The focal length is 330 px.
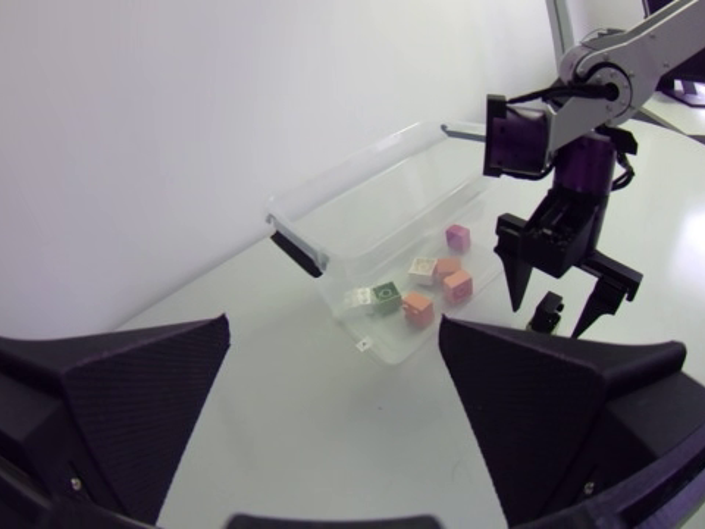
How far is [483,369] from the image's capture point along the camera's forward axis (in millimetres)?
80

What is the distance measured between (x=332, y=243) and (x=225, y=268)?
1.019ft

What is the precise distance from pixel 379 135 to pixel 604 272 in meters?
0.625

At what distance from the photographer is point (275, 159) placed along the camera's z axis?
63.6cm

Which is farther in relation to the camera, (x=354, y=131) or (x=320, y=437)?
(x=354, y=131)

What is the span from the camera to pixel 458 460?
0.256 meters

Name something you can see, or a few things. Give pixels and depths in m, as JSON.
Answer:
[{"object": "container", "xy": [362, 206], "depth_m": 0.429}]

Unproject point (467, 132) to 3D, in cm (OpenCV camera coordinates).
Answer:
(15.7, -17.3, 40.4)

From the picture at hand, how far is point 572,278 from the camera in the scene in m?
0.371

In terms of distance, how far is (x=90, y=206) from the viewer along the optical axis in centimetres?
46.0

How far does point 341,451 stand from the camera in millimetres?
295

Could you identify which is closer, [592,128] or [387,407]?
[592,128]

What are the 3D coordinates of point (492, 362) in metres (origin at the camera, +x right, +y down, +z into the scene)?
(0.035, 0.025, 0.076)

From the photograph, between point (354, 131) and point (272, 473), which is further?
point (354, 131)

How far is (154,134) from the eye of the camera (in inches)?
19.03

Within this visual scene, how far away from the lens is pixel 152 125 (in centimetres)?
47.3

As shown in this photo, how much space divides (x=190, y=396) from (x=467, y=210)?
0.284m

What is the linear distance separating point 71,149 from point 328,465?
0.619 metres
